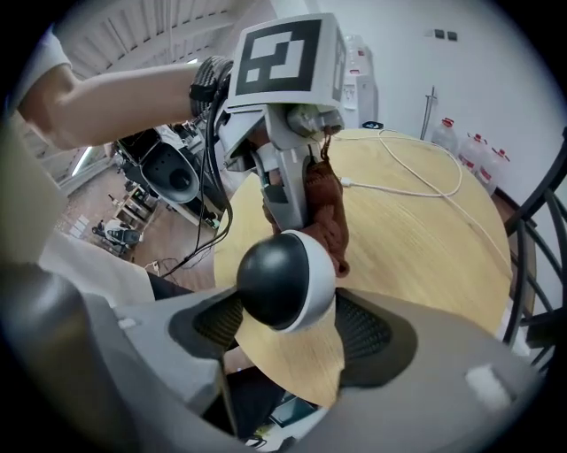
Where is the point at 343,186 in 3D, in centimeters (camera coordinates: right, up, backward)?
(9.8, 6.6, -21.9)

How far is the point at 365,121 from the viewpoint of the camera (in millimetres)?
1205

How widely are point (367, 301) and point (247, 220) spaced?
0.745 ft

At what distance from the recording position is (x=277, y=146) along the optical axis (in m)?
0.077

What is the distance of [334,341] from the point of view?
0.353ft

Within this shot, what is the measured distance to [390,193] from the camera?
0.598 feet

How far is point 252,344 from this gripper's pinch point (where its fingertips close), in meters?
0.103

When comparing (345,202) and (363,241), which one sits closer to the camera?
(363,241)

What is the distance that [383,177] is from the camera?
8.03 inches

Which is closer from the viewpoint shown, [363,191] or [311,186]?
[311,186]

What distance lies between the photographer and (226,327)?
6.4cm

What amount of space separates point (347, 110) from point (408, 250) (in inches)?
72.36

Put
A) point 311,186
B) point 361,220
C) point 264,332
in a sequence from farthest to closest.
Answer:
point 361,220, point 264,332, point 311,186

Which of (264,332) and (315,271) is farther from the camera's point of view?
(264,332)

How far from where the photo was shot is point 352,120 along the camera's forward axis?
1.264 meters

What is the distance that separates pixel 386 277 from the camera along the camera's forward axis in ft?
0.414

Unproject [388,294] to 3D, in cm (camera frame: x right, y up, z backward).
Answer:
(11.1, -7.7, -11.6)

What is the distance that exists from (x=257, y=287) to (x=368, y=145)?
1.214ft

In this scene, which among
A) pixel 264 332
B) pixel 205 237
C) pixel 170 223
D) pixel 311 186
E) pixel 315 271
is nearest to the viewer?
pixel 315 271

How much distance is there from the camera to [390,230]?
6.03 inches

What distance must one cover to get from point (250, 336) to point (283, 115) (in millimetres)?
223

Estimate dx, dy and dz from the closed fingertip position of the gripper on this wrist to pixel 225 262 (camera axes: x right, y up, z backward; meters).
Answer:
(-0.097, -0.012, -0.102)

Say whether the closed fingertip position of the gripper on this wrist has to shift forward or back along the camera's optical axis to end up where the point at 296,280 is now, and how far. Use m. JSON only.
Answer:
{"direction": "back", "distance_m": 0.036}

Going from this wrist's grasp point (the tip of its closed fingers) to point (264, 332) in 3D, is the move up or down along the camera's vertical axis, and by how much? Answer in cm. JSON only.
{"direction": "down", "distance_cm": 7.7}

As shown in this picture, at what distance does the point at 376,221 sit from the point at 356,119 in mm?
1710

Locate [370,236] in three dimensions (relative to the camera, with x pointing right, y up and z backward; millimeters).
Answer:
(109, -17, -158)

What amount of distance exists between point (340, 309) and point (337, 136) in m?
0.412
